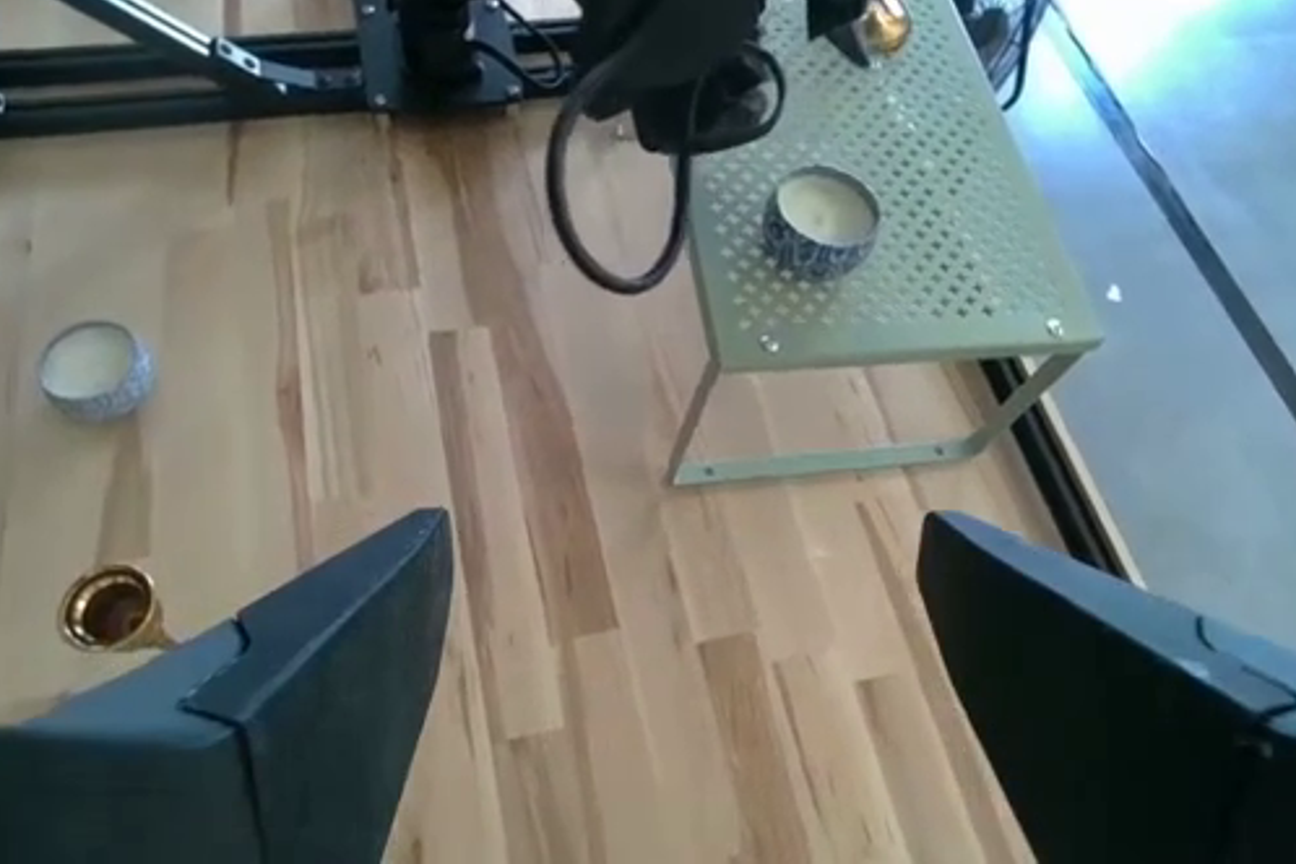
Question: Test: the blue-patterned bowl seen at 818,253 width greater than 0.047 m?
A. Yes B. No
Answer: A

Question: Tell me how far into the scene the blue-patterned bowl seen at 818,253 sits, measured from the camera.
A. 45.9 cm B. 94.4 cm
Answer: A

